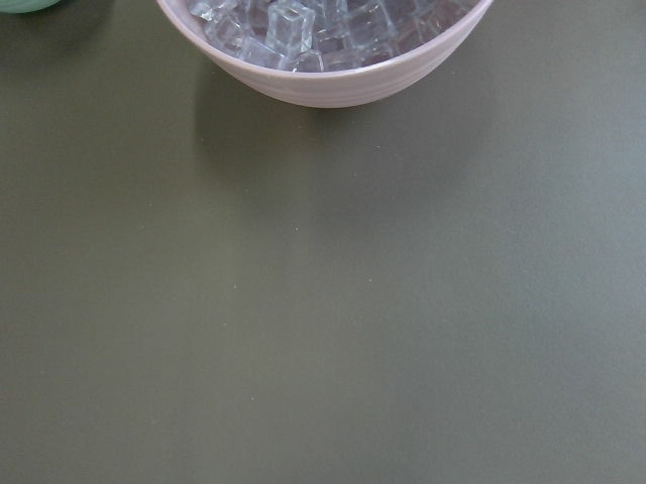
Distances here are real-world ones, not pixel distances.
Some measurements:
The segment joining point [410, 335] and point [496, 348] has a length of 5 centimeters.
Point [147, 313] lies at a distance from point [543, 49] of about 31 centimeters.
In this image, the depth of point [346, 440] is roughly 27 centimeters.
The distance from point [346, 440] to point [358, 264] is 10 centimeters.
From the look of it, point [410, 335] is 28 centimeters from the camera.
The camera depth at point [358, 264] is 29 centimeters.
